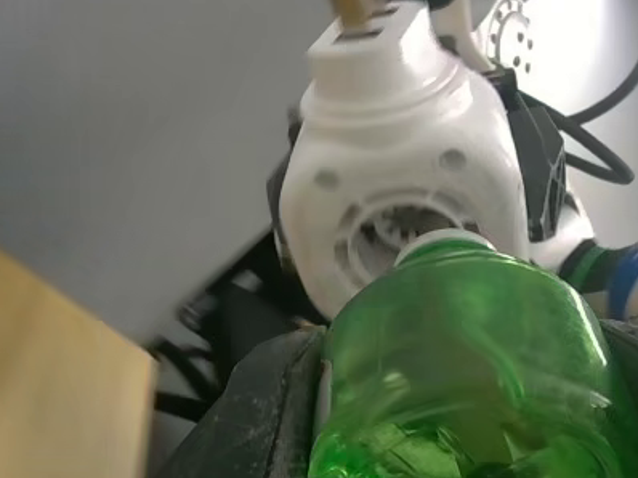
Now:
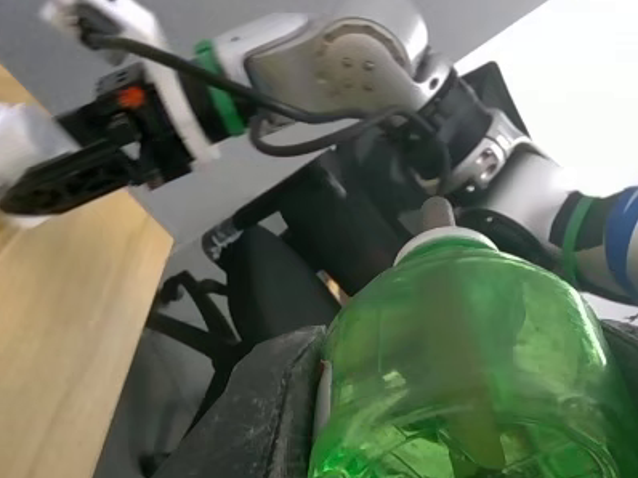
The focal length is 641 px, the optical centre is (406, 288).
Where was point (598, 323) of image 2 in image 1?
on the gripper
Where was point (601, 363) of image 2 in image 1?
on the gripper
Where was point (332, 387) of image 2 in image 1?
on the gripper
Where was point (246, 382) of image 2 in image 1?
on the gripper
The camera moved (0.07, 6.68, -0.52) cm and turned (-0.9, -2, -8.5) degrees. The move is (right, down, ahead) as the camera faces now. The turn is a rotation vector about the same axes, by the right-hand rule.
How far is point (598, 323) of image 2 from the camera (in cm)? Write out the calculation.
Match in image 1: it moves with the camera, so can't triangulate
Depth ≈ 8.6 cm
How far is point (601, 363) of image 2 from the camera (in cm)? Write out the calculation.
Match in image 1: it moves with the camera, so can't triangulate
Depth ≈ 7.7 cm
